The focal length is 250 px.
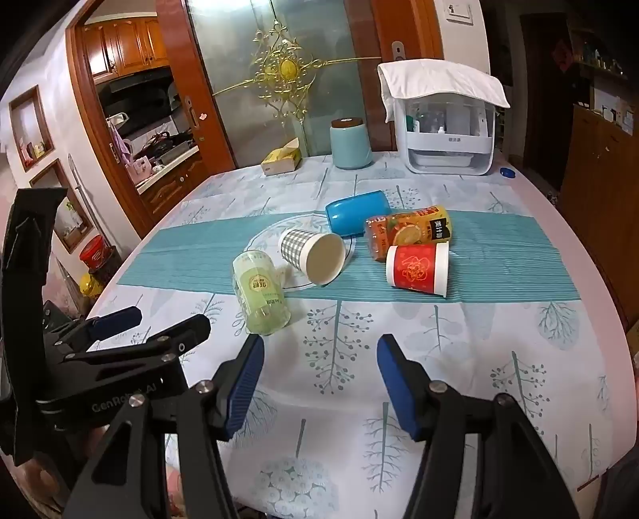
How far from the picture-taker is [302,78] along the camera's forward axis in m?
0.594

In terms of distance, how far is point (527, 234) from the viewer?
1.104 ft

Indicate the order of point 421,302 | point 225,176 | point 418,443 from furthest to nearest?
point 225,176
point 421,302
point 418,443

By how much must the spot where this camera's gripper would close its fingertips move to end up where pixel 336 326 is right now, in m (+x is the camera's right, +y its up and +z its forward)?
(0.019, -0.027, 0.168)

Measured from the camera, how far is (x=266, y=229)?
0.483 metres

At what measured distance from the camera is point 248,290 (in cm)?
28.7

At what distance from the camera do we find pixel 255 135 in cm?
77.7

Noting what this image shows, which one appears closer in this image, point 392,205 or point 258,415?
point 258,415

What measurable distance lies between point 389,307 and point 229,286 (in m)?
0.255

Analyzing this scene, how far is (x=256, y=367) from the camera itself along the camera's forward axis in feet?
0.356

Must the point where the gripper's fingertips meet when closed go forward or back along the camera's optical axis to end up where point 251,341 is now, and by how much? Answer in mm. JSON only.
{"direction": "back", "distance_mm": 18}

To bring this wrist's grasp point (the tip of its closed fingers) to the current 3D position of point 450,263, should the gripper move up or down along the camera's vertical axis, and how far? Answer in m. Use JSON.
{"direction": "up", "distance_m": 0.055}

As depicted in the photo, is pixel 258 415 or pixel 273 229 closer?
pixel 258 415

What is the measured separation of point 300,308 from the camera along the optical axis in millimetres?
328

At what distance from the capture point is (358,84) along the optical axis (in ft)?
1.975

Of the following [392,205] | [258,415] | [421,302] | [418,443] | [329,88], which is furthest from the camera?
[329,88]

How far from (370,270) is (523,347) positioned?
0.244 m

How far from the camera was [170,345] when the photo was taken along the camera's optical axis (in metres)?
0.109

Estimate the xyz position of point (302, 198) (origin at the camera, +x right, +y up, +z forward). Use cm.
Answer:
(-4.2, 17.9, 54.9)

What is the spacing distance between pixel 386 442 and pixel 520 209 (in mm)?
526

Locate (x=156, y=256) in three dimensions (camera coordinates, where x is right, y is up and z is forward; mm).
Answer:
(-414, 49, 517)

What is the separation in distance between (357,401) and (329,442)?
0.173 ft

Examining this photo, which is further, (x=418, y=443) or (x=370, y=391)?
(x=370, y=391)

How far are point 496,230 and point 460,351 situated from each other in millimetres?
266

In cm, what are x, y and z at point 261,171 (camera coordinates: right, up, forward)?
(-19.9, 34.9, 75.3)

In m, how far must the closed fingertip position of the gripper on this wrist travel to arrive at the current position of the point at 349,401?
0.140

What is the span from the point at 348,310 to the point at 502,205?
1.391 feet
